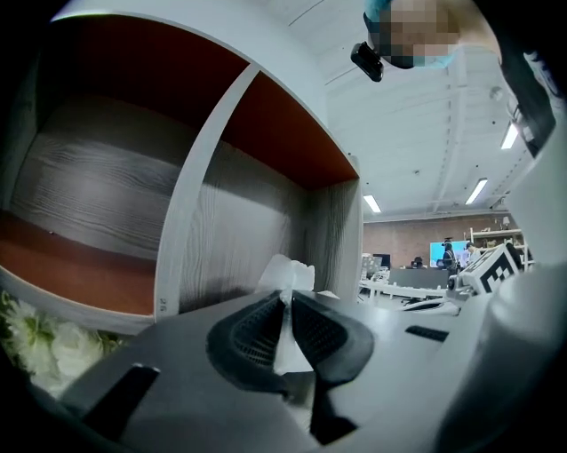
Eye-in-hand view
The real-world distance between the spot at x=273, y=127 and the spot at x=345, y=153 is approximately 12.2 cm.
Seen from the camera, the spot at x=228, y=290 lies at a depth of 18.3 cm.
The distance between the lens and the spot at x=235, y=262 is 19.6 cm.
Out of the spot at x=273, y=127 and the spot at x=267, y=185, the one further from the camera is the spot at x=267, y=185.
From the spot at x=228, y=290 to the spot at x=229, y=107 it is 21.6 cm.
Seen from the camera, the spot at x=395, y=173 lies at a depth of 218.5 cm.
The spot at x=229, y=107 has a depth from the camera of 6.6 cm.
